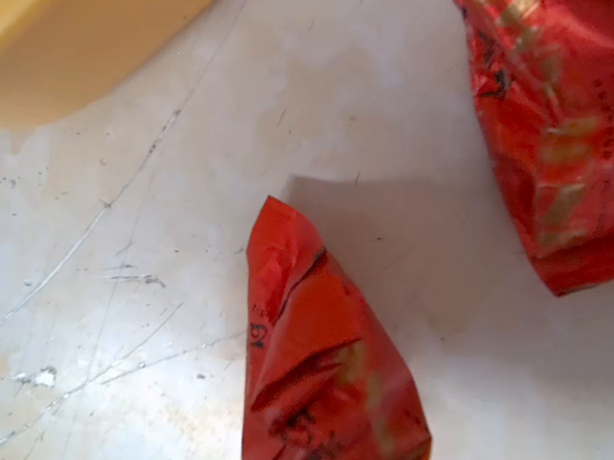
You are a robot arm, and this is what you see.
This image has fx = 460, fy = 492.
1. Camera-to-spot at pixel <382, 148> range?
~13.2 cm.
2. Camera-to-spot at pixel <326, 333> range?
~9.6 cm.
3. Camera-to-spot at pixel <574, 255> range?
~11.6 cm.
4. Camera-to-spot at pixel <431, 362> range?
~13.4 cm.
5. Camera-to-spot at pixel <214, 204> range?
~13.7 cm.
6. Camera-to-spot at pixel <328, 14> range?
~13.1 cm.
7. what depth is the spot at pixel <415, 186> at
~13.2 cm.
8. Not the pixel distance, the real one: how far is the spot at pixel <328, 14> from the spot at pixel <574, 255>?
~8.8 cm.
